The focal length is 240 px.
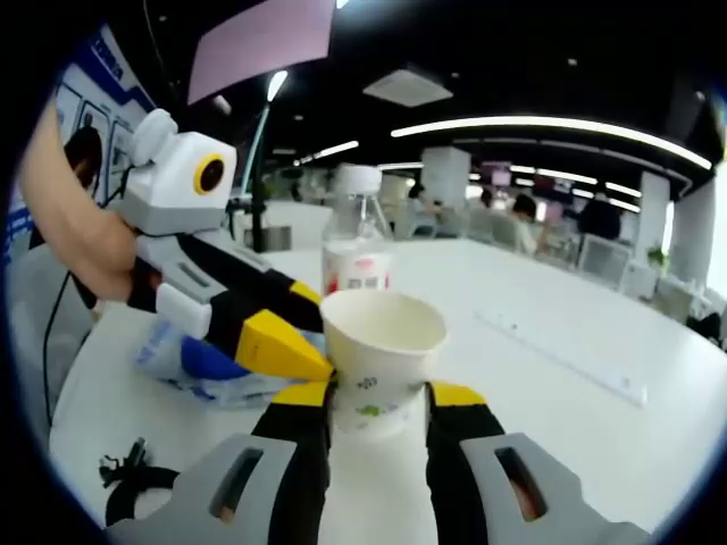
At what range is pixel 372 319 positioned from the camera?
15.9cm

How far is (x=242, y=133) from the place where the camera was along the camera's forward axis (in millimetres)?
605

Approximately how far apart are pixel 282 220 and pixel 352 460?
199.0 centimetres

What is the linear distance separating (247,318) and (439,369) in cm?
18.7

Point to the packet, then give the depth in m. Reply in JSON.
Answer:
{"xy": [186, 363], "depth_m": 0.164}

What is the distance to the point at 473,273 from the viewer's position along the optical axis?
1.756 ft

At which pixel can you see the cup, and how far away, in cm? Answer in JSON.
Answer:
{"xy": [381, 358], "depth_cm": 9.9}

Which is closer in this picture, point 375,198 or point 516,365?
point 375,198

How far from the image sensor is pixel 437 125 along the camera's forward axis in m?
3.892

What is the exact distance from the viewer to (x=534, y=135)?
3.362 metres

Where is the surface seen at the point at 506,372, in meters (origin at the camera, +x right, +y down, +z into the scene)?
(0.136, 0.100, 0.210)

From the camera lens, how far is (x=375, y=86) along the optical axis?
8.113 ft

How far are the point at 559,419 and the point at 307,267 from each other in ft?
1.606

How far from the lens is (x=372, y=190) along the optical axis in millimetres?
176

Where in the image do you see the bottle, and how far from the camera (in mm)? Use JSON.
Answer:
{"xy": [356, 259], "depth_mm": 178}

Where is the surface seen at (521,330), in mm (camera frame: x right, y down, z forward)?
(208, 76, 291)

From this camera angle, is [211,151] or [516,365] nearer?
[211,151]

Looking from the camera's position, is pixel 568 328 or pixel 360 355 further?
pixel 568 328

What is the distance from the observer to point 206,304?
0.288ft

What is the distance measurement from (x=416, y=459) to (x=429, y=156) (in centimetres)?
543.5
